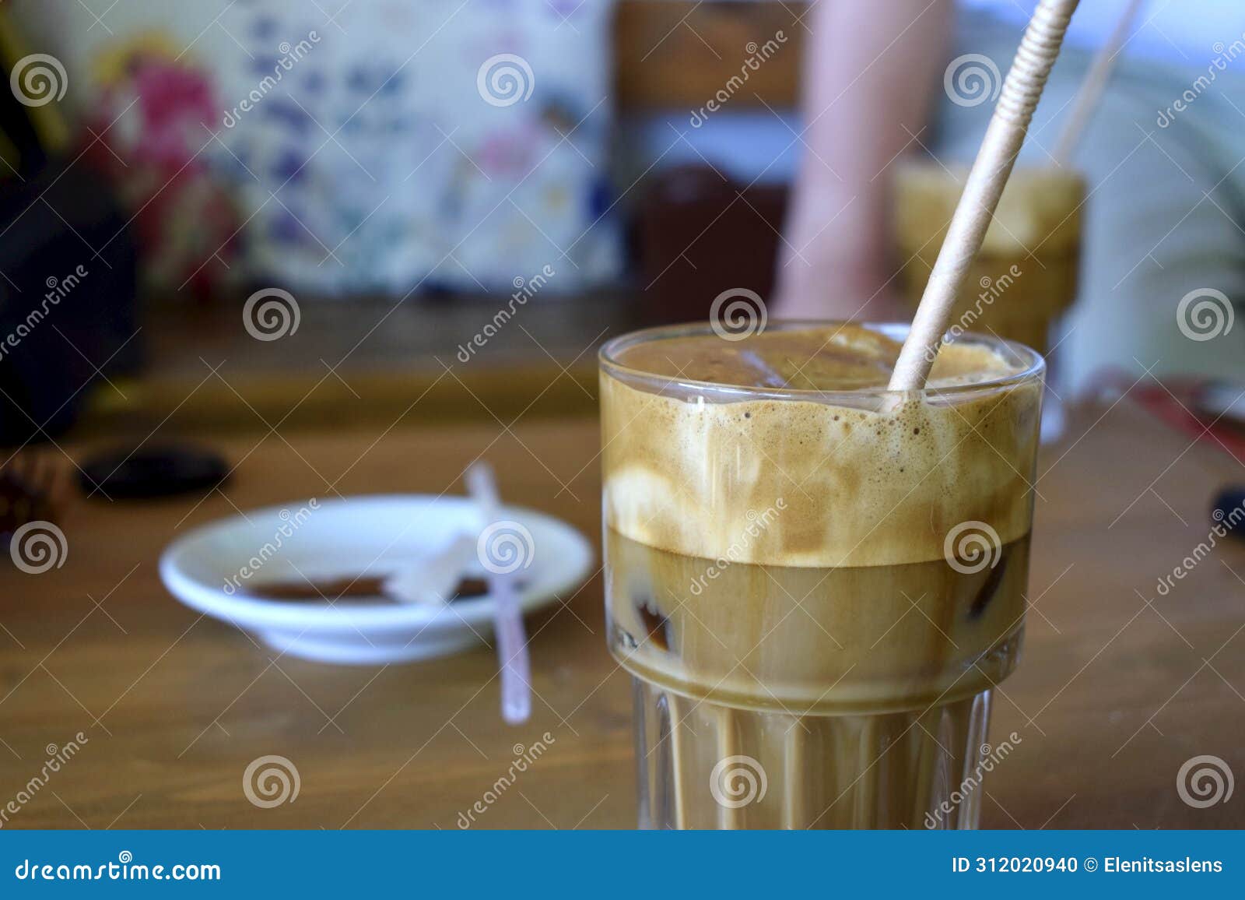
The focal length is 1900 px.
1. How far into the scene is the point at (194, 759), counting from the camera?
18 inches.
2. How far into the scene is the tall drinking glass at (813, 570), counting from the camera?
15 inches.
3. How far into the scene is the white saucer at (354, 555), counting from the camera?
22 inches.
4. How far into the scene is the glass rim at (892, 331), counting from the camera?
17 inches.
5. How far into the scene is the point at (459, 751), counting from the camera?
18 inches.
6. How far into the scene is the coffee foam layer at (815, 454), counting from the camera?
15 inches.
